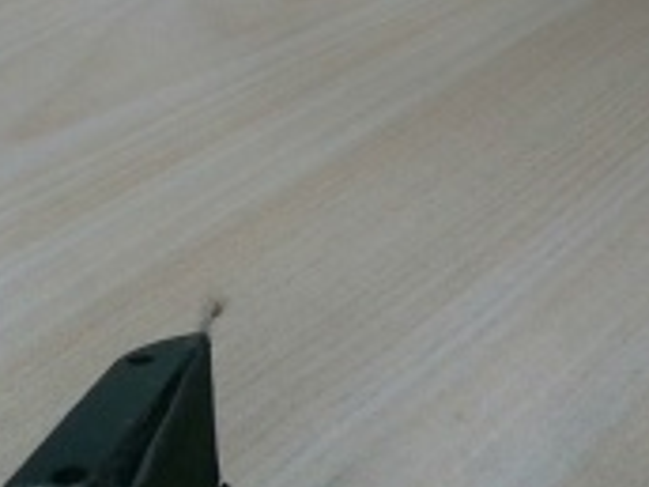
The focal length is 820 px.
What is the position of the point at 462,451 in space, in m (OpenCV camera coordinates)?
(0.022, 0.033, 0.126)

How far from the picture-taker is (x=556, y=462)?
0.407 feet

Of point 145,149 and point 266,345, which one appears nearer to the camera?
point 266,345

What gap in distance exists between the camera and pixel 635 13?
0.716 feet

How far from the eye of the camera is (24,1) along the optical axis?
0.23 m

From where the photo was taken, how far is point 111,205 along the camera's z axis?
17.1cm

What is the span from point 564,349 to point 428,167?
5.3cm

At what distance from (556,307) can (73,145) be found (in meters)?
0.11

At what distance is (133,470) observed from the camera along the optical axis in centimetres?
7.1

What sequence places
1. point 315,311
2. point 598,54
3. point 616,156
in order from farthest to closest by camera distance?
1. point 598,54
2. point 616,156
3. point 315,311

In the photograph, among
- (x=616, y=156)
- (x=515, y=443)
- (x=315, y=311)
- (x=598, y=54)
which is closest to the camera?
(x=515, y=443)

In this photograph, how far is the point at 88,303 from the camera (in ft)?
0.50

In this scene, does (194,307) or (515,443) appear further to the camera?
(194,307)

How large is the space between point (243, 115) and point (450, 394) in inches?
3.42

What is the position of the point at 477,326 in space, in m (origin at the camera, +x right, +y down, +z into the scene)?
(0.028, 0.015, 0.145)

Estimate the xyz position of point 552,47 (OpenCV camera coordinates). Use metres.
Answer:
(0.058, -0.049, 0.208)

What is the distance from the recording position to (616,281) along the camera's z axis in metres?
0.15

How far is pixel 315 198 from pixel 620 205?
0.06 meters

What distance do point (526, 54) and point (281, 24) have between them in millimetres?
63

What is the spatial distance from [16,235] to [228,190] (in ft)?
0.14

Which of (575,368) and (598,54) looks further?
(598,54)

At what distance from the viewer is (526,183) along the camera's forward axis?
0.17 metres

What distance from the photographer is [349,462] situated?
0.413 feet
